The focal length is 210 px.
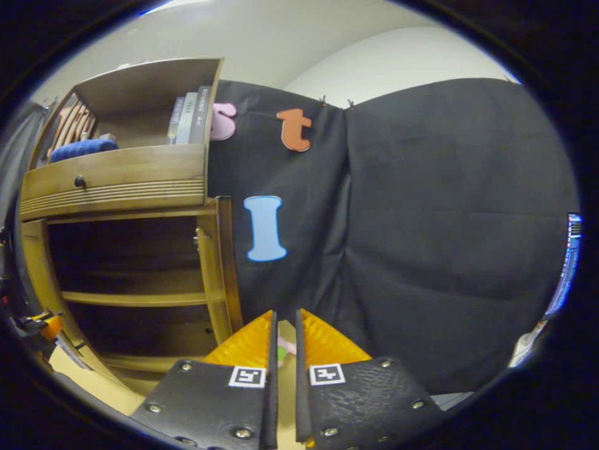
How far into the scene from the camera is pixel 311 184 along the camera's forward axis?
92.8 cm

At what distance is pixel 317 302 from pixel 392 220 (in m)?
0.57

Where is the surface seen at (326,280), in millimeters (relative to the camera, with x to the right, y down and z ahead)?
(137, 317, 960)

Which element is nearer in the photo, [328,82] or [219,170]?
[219,170]

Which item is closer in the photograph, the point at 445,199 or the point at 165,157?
the point at 165,157

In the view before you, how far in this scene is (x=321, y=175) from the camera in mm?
945

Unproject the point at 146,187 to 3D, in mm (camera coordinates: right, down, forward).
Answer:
(-285, -83, 289)

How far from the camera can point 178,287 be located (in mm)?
429

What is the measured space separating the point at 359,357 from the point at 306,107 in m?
1.19

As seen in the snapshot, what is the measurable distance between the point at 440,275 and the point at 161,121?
1281mm

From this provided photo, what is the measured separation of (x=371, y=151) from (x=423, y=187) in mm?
349

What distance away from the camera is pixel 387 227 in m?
0.80

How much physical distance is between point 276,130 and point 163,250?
767 millimetres

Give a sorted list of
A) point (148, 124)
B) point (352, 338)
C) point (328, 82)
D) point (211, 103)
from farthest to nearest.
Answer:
point (328, 82) → point (352, 338) → point (148, 124) → point (211, 103)

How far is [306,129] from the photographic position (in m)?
0.93

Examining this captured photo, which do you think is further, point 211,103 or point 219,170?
point 219,170

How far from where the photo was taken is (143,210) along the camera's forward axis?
29.3 cm

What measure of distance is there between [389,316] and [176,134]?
111.3 centimetres

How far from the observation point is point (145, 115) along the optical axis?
1.717 feet

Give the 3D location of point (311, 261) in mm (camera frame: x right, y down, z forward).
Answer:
(56, 195, 925)

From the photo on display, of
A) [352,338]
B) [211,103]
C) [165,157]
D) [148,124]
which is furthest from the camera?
[352,338]

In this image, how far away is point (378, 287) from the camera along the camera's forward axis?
807 mm

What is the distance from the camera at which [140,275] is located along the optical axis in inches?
18.66
